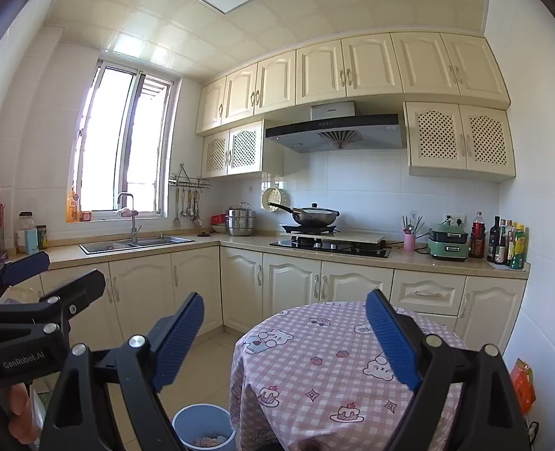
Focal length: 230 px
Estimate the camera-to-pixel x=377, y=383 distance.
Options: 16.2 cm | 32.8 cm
32.8 cm
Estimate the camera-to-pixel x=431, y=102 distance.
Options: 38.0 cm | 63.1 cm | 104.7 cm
104.7 cm
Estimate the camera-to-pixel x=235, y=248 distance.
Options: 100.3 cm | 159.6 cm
159.6 cm
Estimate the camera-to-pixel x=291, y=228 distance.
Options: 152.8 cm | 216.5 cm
152.8 cm
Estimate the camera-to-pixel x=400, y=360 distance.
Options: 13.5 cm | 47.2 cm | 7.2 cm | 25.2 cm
7.2 cm
